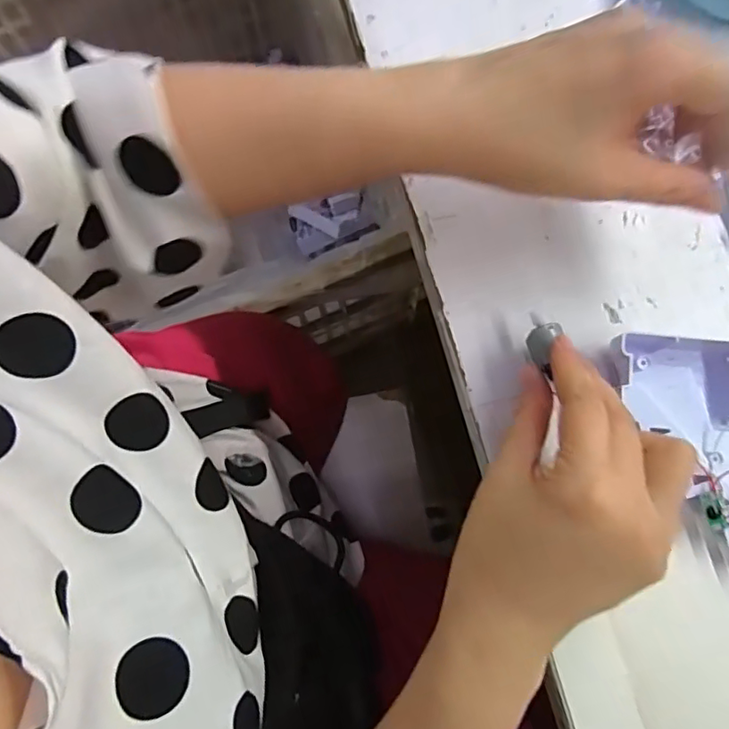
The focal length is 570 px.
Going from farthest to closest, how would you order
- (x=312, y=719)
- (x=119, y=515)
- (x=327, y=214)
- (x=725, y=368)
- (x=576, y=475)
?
(x=327, y=214), (x=312, y=719), (x=725, y=368), (x=119, y=515), (x=576, y=475)

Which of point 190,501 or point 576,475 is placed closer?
point 576,475

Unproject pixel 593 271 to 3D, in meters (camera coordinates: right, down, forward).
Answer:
(0.127, -0.050, 0.311)

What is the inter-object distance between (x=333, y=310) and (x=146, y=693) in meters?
0.60

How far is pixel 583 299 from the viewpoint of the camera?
309 mm

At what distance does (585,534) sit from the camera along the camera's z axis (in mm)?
209

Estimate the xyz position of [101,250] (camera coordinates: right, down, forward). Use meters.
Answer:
(-0.154, -0.066, 0.342)

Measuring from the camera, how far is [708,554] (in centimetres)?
27.5

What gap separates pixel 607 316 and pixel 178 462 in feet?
0.80

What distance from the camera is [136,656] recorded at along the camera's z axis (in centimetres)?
24.5

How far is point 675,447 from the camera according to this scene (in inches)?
9.03

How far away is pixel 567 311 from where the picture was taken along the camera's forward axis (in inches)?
12.11

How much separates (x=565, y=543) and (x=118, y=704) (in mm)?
194

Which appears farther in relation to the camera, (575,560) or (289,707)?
(289,707)

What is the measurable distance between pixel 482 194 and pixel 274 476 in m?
0.25

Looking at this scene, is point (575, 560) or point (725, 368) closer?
point (575, 560)

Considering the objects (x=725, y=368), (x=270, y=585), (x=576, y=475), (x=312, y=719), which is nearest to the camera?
(x=576, y=475)

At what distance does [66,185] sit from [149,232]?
4.3cm

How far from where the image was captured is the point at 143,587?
0.849 ft

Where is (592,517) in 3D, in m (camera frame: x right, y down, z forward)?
(0.085, 0.058, 0.206)

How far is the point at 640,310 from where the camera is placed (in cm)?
30.5

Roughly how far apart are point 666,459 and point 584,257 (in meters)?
0.13

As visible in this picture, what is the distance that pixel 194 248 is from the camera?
0.34 meters
